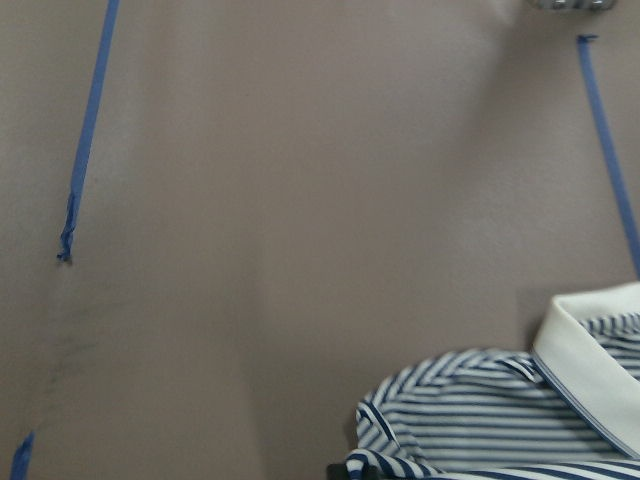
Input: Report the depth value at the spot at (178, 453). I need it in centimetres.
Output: 27.8 centimetres
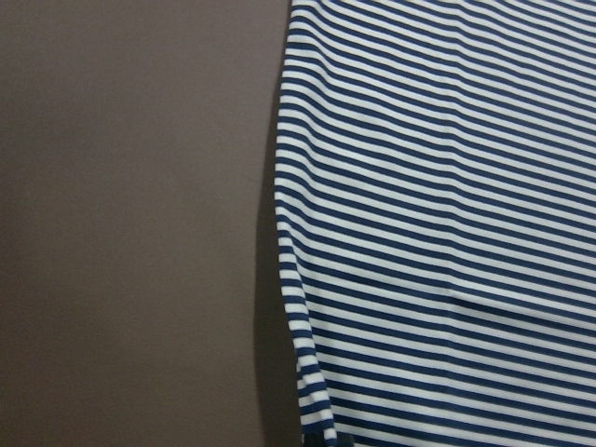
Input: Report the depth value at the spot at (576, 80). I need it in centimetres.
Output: 23.6 centimetres
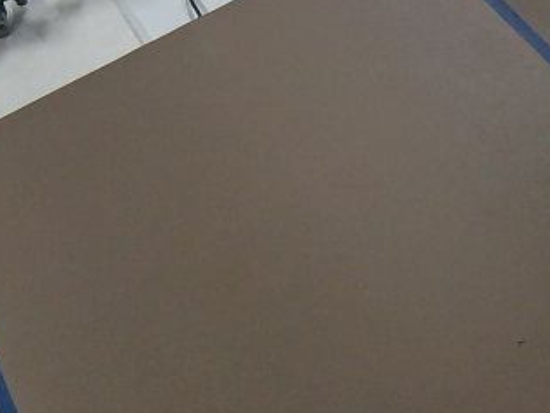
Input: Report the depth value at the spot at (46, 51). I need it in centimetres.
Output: 74.2 centimetres
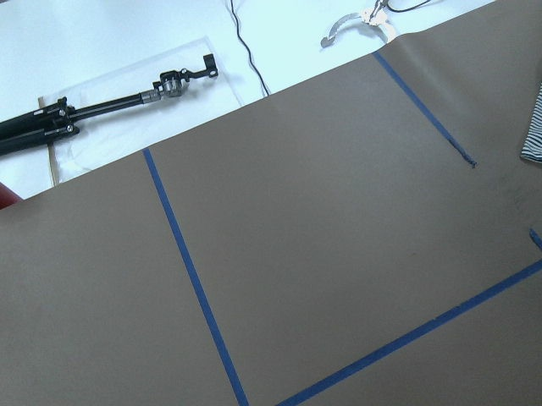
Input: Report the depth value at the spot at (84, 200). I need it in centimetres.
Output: 56.5 centimetres
